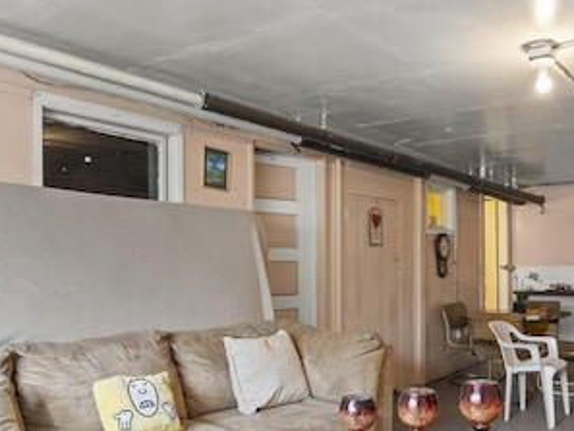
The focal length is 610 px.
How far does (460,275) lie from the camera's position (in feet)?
22.3

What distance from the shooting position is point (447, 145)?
5488mm

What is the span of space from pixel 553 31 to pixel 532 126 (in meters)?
2.00

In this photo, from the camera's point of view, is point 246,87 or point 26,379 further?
point 246,87

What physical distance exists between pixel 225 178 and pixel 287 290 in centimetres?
100

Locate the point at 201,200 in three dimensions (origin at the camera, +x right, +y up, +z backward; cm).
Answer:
(-53, 8, -412)

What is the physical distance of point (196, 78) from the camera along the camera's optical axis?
381 centimetres

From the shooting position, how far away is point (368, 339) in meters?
3.30

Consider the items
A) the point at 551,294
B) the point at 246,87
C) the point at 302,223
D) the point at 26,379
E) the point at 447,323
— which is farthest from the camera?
the point at 551,294

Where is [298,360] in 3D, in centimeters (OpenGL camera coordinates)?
(7, -82, -338)

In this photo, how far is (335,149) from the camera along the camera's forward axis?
4620 mm

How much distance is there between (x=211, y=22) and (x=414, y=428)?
2010 mm

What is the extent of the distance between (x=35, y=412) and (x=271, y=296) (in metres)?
2.02

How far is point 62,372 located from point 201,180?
1.75 metres

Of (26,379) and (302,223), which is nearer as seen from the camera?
(26,379)

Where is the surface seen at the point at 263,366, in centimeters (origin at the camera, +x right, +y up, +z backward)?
(-12, -80, -317)

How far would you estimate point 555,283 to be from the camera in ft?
25.2

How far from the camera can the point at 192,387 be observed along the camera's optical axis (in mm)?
3055

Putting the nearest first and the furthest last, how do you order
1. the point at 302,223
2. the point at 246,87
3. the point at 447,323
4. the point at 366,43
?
the point at 366,43, the point at 246,87, the point at 302,223, the point at 447,323

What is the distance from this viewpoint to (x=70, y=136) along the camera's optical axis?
369 centimetres

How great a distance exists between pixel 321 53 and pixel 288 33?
0.29 meters

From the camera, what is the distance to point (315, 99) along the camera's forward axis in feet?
13.5

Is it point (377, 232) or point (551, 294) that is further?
point (551, 294)
